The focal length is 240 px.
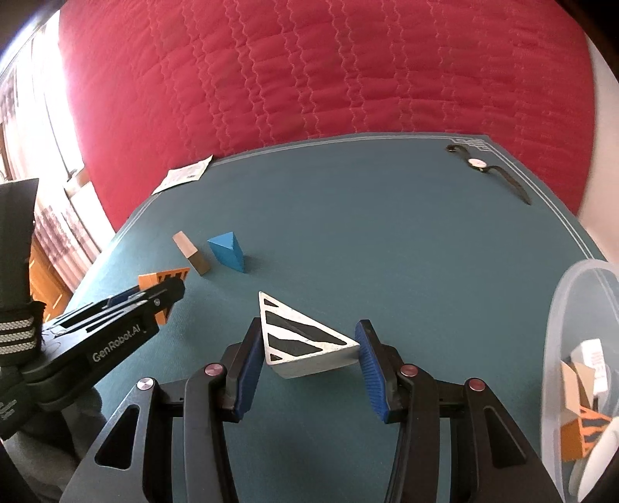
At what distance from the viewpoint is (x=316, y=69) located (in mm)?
350

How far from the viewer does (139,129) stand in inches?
17.37

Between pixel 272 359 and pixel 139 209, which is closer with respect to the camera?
pixel 272 359

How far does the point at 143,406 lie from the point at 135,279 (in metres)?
0.256

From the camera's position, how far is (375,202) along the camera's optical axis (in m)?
0.250

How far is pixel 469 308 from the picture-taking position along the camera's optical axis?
141 mm

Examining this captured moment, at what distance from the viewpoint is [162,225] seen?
1.069ft

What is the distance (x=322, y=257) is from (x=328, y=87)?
0.378m

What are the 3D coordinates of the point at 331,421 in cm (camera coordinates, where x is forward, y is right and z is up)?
(11.3, 1.2, -9.0)

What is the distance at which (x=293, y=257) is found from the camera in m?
0.213

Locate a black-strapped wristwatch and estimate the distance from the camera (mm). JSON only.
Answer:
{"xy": [478, 165], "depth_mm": 266}

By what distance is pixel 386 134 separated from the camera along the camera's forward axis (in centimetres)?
40.5

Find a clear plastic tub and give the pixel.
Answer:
[557, 310]

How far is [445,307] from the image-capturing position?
147 mm

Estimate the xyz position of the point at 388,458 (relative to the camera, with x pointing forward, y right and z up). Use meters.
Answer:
(0.090, 0.042, -0.104)

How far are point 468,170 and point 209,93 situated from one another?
521 millimetres

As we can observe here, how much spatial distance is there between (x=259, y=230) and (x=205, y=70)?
0.426 meters

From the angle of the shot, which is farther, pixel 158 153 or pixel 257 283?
pixel 158 153

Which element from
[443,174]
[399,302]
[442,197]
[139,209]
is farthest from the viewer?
[139,209]
